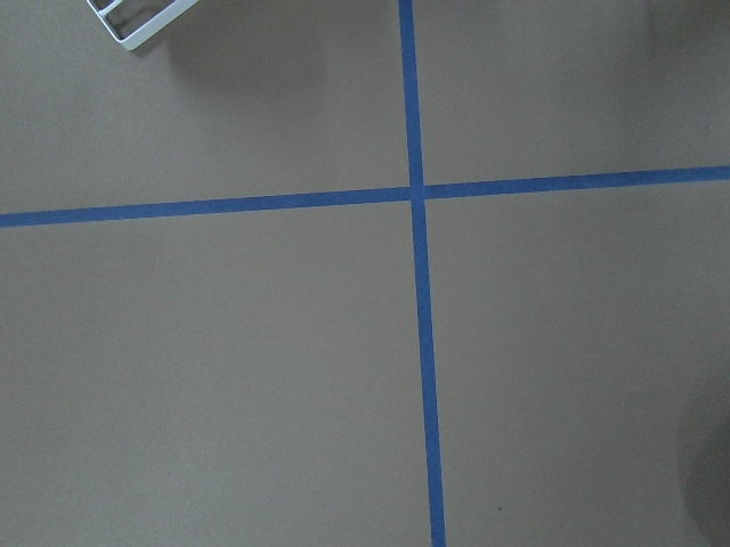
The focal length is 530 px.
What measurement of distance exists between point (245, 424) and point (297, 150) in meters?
0.201

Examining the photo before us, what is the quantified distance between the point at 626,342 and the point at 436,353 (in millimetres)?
133

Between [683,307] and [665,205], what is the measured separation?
0.072 m

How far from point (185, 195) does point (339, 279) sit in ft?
0.419

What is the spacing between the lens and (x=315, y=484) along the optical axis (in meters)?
0.381

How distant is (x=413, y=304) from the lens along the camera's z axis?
378 millimetres

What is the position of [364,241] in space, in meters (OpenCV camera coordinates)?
(-0.001, -0.026, 0.379)

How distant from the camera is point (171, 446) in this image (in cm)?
38.6

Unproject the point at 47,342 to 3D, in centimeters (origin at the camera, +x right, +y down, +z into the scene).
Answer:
(-23.4, 4.8, 39.0)

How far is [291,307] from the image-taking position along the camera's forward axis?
38.2 centimetres

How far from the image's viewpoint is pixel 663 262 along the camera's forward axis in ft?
1.214

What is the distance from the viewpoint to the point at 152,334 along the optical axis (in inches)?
15.21

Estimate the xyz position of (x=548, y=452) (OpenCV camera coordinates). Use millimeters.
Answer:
(129, 124, 374)

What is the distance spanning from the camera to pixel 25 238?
0.390m

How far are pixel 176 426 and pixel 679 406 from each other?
1.172 feet

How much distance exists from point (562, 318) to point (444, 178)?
0.425 ft

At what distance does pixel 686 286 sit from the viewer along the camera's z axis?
36.9cm

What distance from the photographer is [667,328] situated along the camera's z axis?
370 mm
